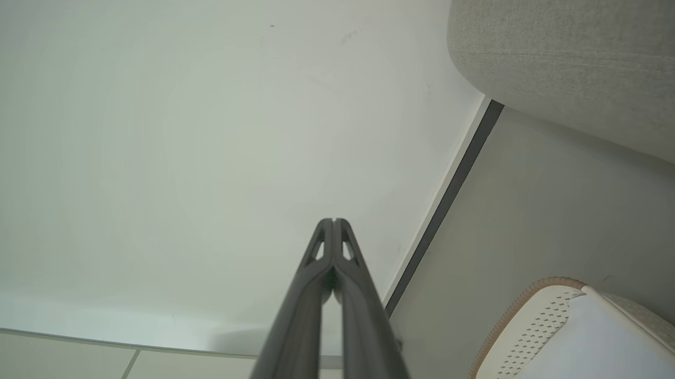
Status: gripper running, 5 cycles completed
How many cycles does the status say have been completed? 5 cycles
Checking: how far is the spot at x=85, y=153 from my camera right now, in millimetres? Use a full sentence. The image puts the spot at x=85, y=153 at a depth of 635 millimetres.
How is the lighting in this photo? The light is soft and even, with a slightly greenish tint.
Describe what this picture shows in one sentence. Grey gripper fingers point toward a pale wall with a dark strip along its edge, with a rounded grey fabric item at the upper right and a cream perforated item beside white material at the lower right.
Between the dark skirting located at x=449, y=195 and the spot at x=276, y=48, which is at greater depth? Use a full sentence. Between the dark skirting located at x=449, y=195 and the spot at x=276, y=48, the greater distance from the camera belongs to the dark skirting located at x=449, y=195.
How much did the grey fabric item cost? I can't tell from the photo.
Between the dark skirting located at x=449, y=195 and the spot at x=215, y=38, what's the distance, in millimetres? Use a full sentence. Taking depth into account, the dark skirting located at x=449, y=195 and the spot at x=215, y=38 are 719 millimetres apart.
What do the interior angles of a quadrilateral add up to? They add up to 360 degrees.
